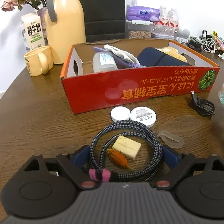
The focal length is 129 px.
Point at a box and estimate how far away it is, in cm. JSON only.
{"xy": [141, 90], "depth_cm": 20.9}
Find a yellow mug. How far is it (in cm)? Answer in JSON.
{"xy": [38, 60], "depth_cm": 29.3}
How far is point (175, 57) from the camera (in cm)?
28.9
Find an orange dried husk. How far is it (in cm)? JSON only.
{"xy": [118, 159], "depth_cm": 14.3}
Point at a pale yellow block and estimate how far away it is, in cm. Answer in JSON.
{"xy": [127, 148], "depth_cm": 15.2}
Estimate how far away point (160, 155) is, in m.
0.134
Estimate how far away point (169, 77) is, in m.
0.205
